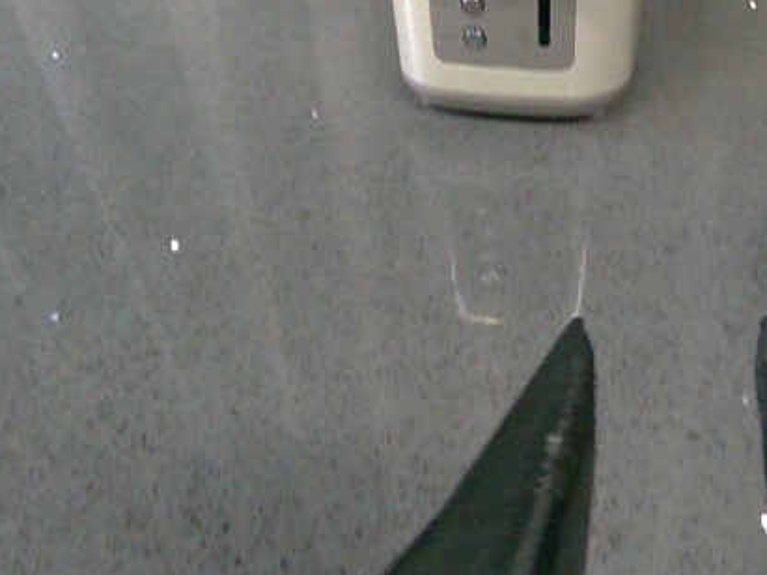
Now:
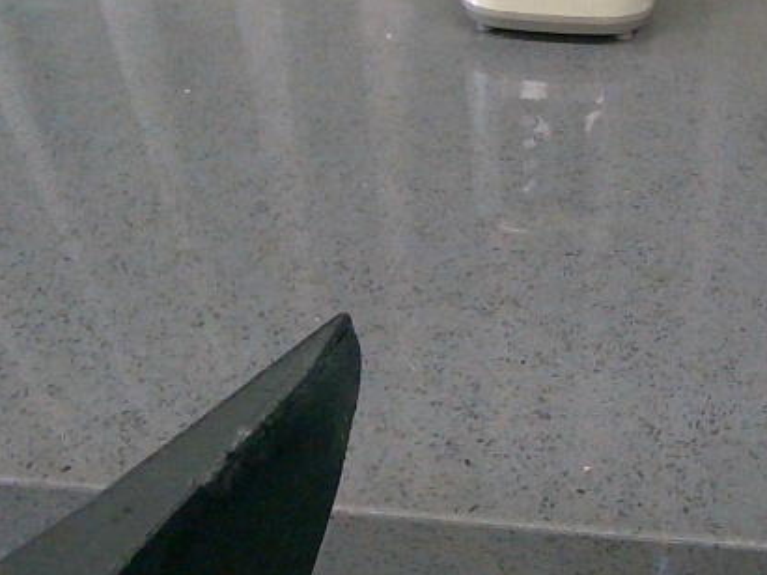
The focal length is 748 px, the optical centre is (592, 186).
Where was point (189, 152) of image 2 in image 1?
[36, 311]
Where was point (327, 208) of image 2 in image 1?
[192, 411]
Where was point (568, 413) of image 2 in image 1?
out of view
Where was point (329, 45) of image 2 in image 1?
[243, 129]
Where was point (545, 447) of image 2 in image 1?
out of view
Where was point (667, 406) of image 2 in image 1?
out of view
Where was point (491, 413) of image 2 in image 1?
out of view
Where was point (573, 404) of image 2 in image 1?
out of view
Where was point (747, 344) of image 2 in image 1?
out of view
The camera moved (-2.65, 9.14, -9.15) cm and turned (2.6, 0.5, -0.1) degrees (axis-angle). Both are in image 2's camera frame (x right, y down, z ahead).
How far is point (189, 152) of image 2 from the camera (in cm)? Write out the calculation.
Same point in image 1: (36, 311)
Lens distortion: too large to triangulate
Depth ≈ 42.4 cm
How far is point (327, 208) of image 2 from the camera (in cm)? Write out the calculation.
Same point in image 1: (192, 411)
Lens distortion: small
With the camera's turn undone = (192, 411) rotated by (-2.6, -0.5, 0.1) degrees = (177, 449)
Shift in y = 449 − 208 = 241 px
Pixels from centre = 449 − 186 = 263 px
Depth = (focal length × move down − pixels from centre × move ahead) ÷ shift = (748 × 9.14 − 263 × (-9.15)) ÷ 241 = (6836.72 − (-2406.45)) ÷ 241 = 9243.17 ÷ 241 = 38.4 cm
